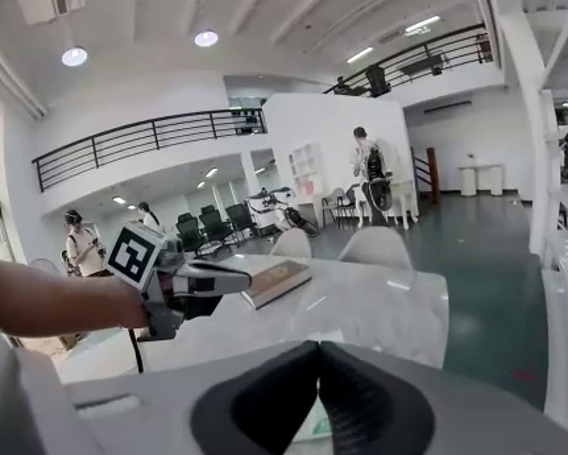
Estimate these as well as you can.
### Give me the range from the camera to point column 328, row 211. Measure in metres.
4.604

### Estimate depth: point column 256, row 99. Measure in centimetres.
617.3

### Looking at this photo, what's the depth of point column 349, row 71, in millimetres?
6959

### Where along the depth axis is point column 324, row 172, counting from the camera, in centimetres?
444.4

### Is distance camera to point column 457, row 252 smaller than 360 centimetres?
yes

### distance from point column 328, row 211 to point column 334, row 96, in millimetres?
2514

